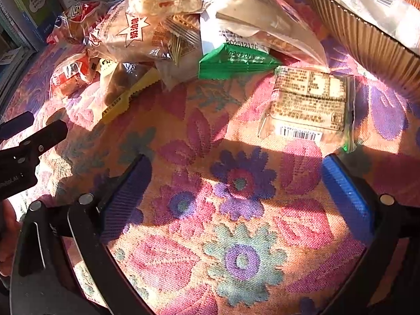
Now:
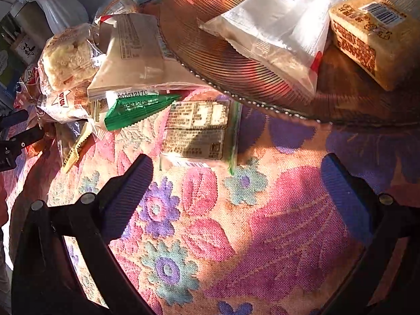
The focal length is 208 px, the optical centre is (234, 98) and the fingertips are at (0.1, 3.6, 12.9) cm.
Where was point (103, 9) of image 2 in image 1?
out of view
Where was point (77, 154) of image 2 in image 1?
[128, 103]
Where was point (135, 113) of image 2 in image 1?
[236, 66]
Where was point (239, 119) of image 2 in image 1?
[354, 98]
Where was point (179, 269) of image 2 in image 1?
[260, 259]
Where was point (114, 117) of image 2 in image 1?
[212, 64]
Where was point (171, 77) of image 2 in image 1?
[297, 36]
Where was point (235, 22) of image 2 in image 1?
[354, 8]
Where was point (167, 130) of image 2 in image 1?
[279, 92]
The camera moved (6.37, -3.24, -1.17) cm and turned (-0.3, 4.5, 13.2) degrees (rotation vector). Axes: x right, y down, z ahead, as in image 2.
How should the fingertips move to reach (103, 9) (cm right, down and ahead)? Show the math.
Same point in image 1: out of view, so can't triangulate
Depth by eye ≈ 22.1 cm
Right of the camera ≈ -17.6 cm
Down from the camera ≈ -12.0 cm
Offset = (right, down, depth) - fingertips = (-17.6, -12.0, 22.1) - (0.1, 3.6, 12.9) = (-17.7, -15.6, 9.2) cm
Would closing now pinch that exact spot? no
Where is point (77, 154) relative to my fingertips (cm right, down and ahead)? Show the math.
Same point in image 1: (128, 103)
Lens distortion: too large to triangulate
Depth by eye ≈ 16.6 cm
Right of the camera ≈ -16.3 cm
Down from the camera ≈ 5.9 cm
Offset = (right, down, depth) - fingertips = (-16.3, 5.9, 16.6) - (0.1, 3.6, 12.9) = (-16.4, 2.3, 3.7) cm
Would closing now pinch that exact spot? no
